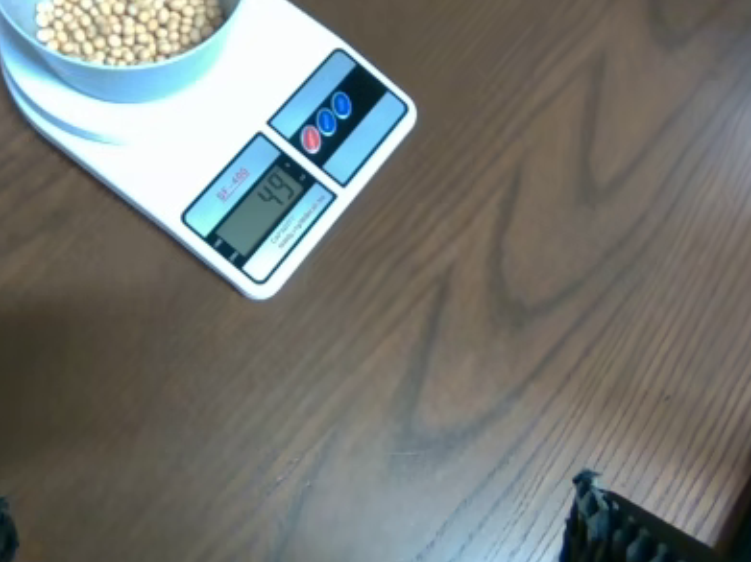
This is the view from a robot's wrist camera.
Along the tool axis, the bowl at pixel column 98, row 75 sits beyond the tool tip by twenty-two centimetres.
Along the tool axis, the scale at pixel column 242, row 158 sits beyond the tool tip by twenty-six centimetres.
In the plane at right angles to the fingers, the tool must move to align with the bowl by nine centimetres left and four centimetres up.
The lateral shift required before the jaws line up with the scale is three centimetres left.
